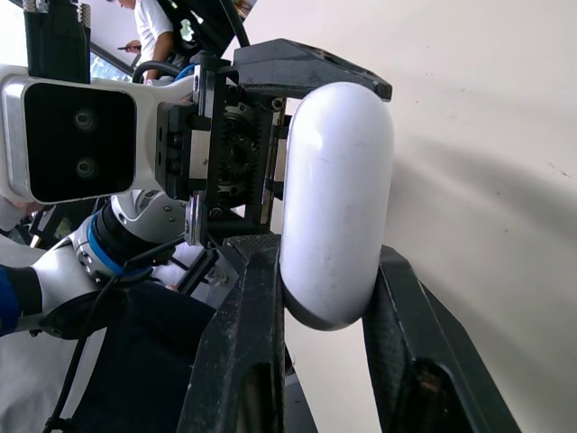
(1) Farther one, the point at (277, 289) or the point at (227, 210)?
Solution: point at (227, 210)
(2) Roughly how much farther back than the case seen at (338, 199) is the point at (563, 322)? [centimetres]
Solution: 6.0
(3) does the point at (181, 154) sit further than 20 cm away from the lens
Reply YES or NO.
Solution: NO
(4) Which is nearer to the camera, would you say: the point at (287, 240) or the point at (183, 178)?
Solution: point at (287, 240)
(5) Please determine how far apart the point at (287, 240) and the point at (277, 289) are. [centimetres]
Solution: 1.0
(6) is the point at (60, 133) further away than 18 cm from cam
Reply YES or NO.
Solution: NO
